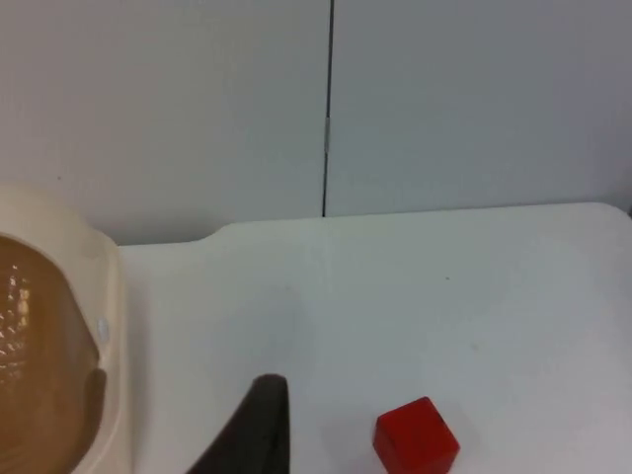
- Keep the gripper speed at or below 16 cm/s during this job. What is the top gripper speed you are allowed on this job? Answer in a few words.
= 16 cm/s
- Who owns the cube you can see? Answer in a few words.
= I can't tell from a photo.
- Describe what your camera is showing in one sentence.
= A red cube sits on a white table in front of a pale grey wall, with a cream-rimmed object with a brown interior at the left edge and a dark gripper part at the bottom.
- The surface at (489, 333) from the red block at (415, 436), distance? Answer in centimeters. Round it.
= 18
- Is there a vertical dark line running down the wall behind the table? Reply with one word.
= Yes
